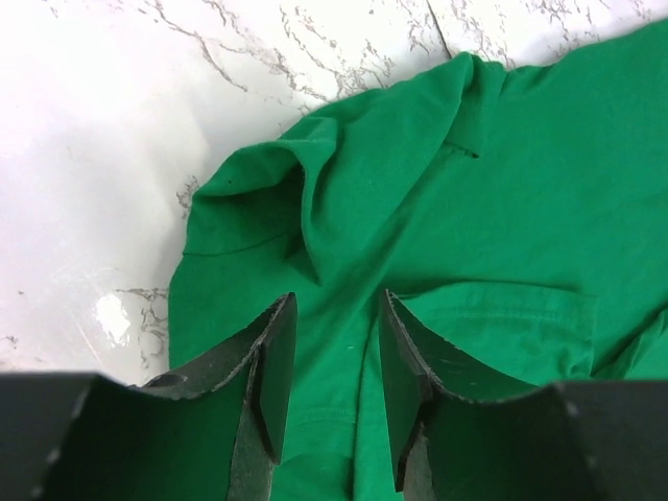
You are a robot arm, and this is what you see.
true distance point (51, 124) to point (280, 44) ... 10.0 centimeters.
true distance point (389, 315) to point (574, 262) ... 20.7 centimeters.
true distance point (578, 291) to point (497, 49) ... 16.6 centimeters.
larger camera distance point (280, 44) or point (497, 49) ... Point (497, 49).
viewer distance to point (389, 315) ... 12.0 centimeters.
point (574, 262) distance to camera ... 27.1 centimeters.
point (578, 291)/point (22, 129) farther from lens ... Point (578, 291).
